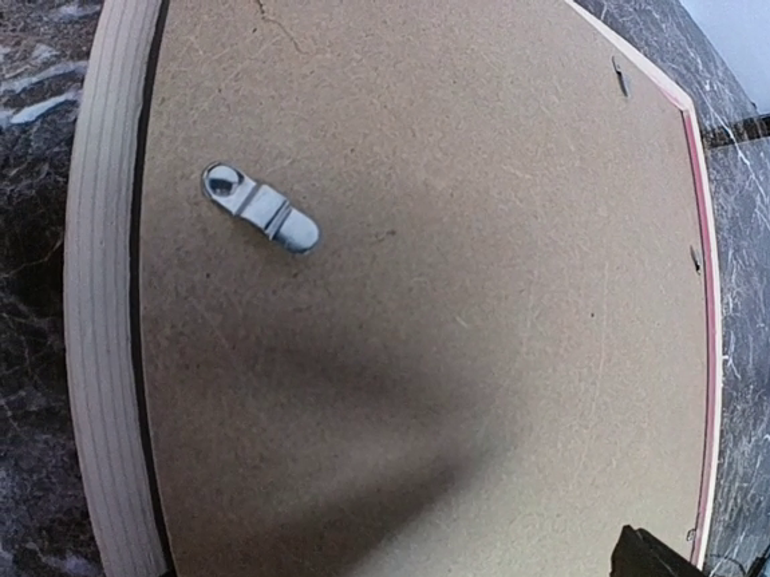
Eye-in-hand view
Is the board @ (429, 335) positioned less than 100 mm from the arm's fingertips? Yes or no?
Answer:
yes
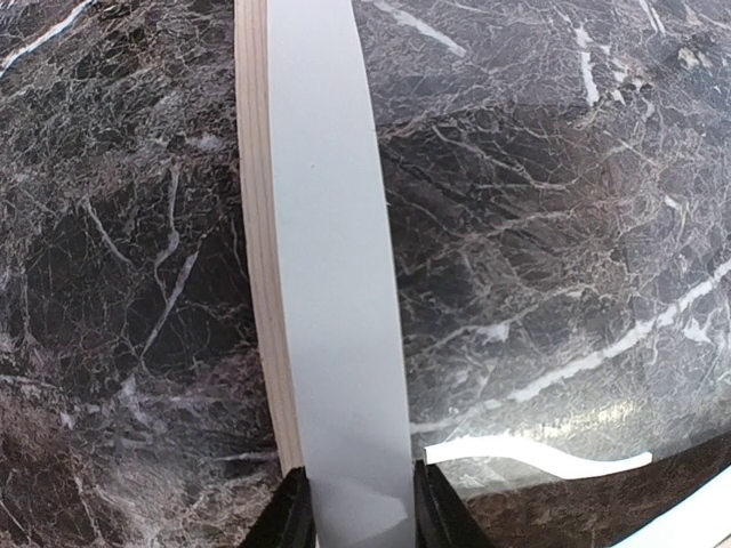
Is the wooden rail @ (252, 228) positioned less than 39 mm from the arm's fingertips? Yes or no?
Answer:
no
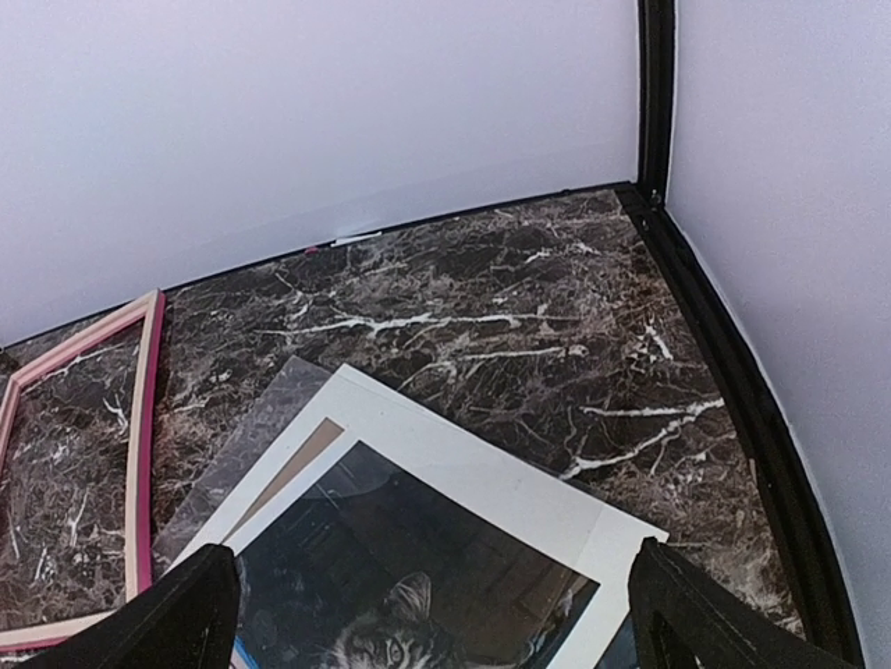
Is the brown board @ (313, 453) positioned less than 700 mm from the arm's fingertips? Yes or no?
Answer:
yes
